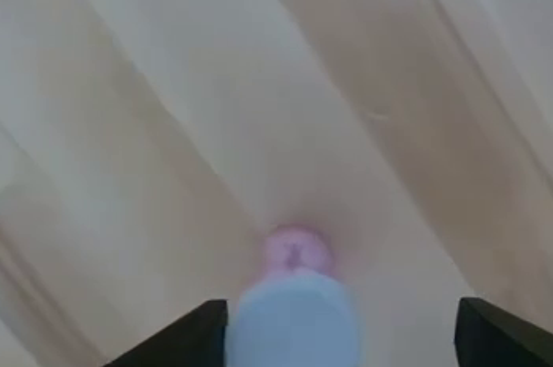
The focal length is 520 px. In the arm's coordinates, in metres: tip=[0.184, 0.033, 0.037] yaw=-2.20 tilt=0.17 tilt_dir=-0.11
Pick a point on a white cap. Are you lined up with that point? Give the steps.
White cap: pixel (290, 334)
Going straight down, the gripper lands at: (345, 322)
Gap right in the picture ~ -0.010 m
Gap up in the picture ~ 0.002 m
Picture right, in the arm's axes = (cos(yaw), sin(yaw)) = (cos(-2.20), sin(-2.20)) = (-0.589, -0.808)
Picture up, in the arm's axes = (-sin(yaw), cos(yaw)) = (0.808, -0.589)
Move = gap right * picture right + gap up * picture up = -0.010 * (-0.589, -0.808) + 0.002 * (0.808, -0.589) = (0.008, 0.007) m
New position = tip + move = (0.184, 0.033) + (0.008, 0.007) = (0.192, 0.040) m
Distance to move = sqrt(0.008**2 + 0.007**2) = 0.011 m
Lined up (within 0.02 m)? 0.011 < 0.02, so yes
